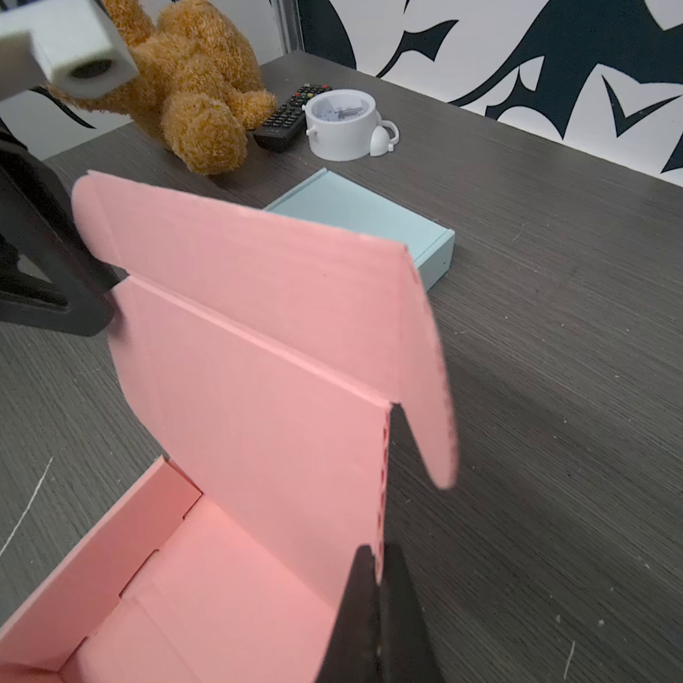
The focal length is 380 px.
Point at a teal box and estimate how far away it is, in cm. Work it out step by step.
Position in the image: (329, 200)
Edges: (293, 187), (449, 265)
Span in the image = √((449 − 293)² + (265 − 187)²) = 174 px
Actual span ≈ 16.3 cm
Depth = focal length × actual span ÷ span in the image = 380 × 16.3 ÷ 174 = 35.6 cm
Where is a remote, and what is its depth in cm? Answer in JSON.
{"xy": [275, 136], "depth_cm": 46.6}
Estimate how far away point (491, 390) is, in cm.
27.9
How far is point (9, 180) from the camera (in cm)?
15.2
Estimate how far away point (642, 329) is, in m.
0.31
